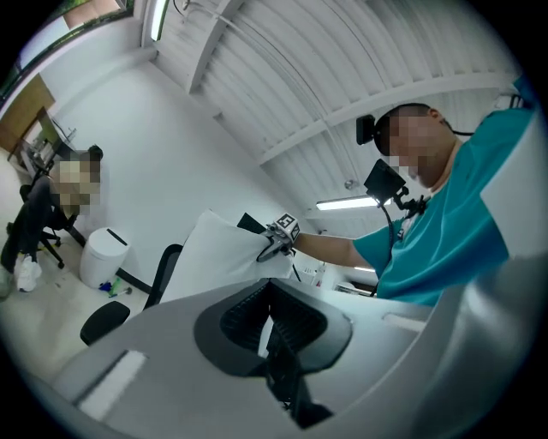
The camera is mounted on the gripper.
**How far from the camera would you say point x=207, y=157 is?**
Around 1.7 m

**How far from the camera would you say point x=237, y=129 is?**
Around 2.0 m

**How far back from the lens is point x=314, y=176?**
Around 2.1 m

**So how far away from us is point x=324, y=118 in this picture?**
Around 1.2 m

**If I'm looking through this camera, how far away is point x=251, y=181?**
Around 2.2 m

